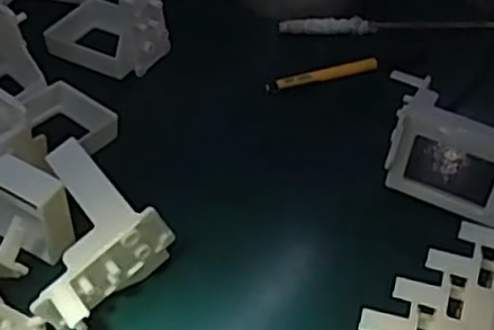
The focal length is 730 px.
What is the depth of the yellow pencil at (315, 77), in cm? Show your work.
Edges: (265, 89), (378, 63)
Actual span across the view ≈ 8.7 cm
Apparent span = √((378 − 265)² + (89 − 63)²) = 116 px
Distance = focal length × actual span ÷ apparent span = 730 × 8.7 ÷ 116 = 54.7 cm
